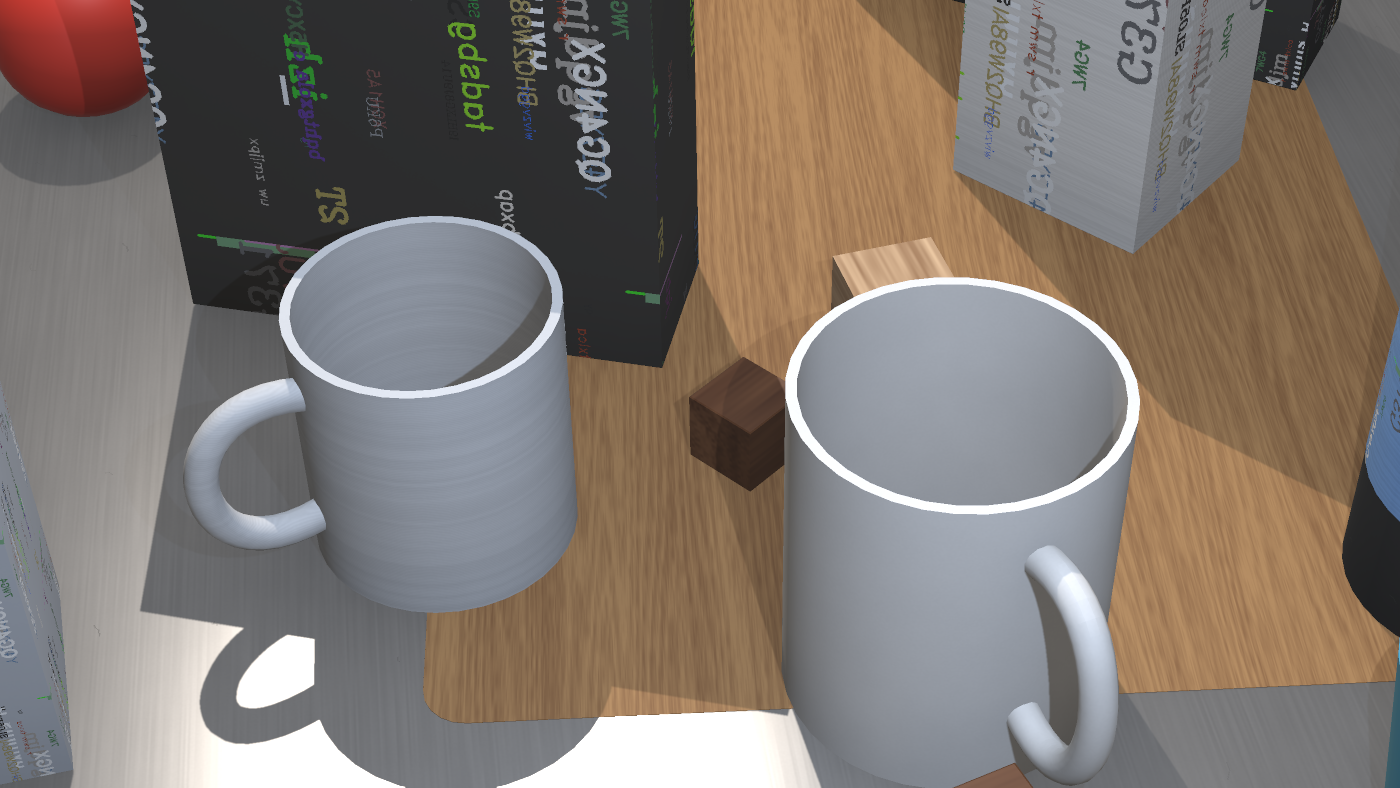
- d(the cube at (x=740, y=423), the surface at (x=1199, y=387)) (m): 0.156
- the cube at (x=740, y=423) distance from lens (m): 0.711
- camera range to the mug at (x=947, y=590) (m): 0.586
- less depth (the surface at (x=71, y=29) vs the surface at (x=219, y=501)): surface at (x=219, y=501)
- the surface at (x=170, y=8) depth from viewpoint (m): 0.713
- the surface at (x=66, y=760) camera range (m): 0.644
- depth at the surface at (x=1199, y=387) (m): 0.758
- depth at the surface at (x=386, y=123) (m): 0.724
